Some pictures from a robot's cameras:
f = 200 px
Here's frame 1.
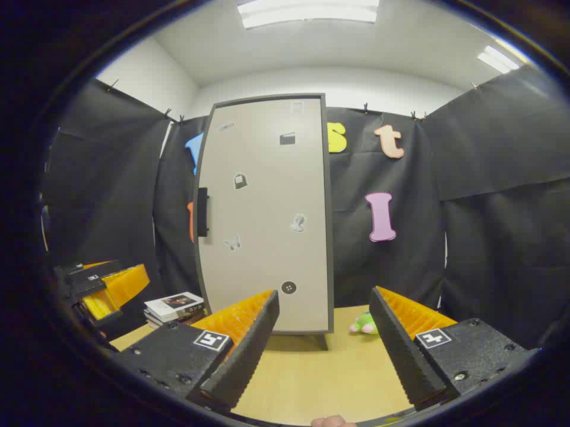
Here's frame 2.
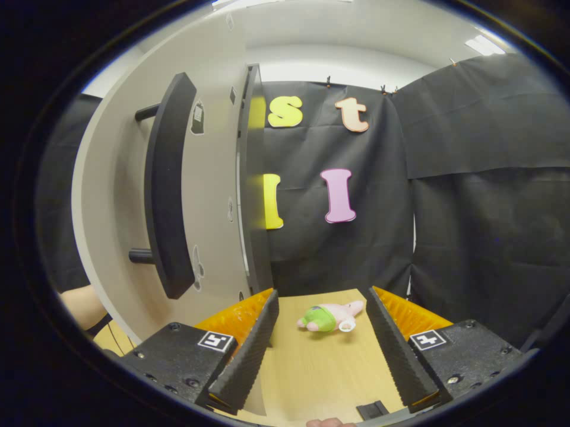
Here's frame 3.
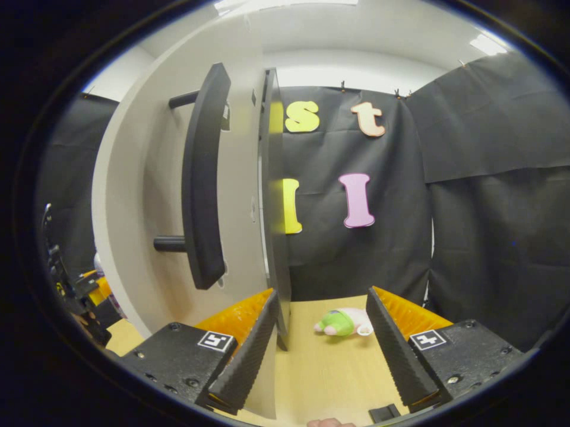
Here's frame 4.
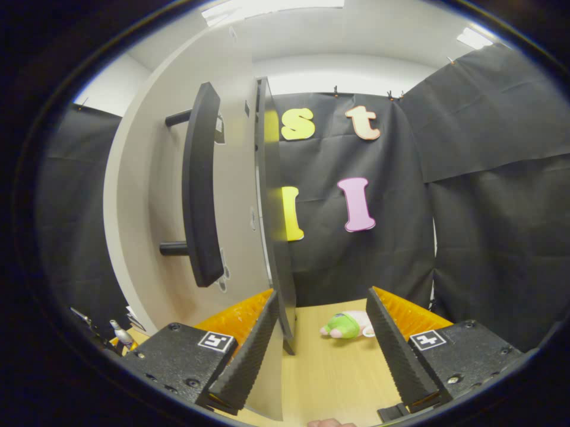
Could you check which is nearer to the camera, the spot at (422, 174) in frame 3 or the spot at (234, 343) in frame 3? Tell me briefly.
the spot at (234, 343) in frame 3

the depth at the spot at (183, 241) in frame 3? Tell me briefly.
81 mm from the camera.

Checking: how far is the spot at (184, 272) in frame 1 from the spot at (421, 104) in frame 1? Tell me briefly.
Just about 2301 mm.

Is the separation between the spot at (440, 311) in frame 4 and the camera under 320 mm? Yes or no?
no

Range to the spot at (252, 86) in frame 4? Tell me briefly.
Roughly 378 mm from the viewpoint.

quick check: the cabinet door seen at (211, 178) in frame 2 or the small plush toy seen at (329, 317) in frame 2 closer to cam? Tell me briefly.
That's the cabinet door.

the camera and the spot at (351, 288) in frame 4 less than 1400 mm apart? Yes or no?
yes

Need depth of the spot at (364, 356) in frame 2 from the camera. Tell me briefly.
It's 359 mm away.

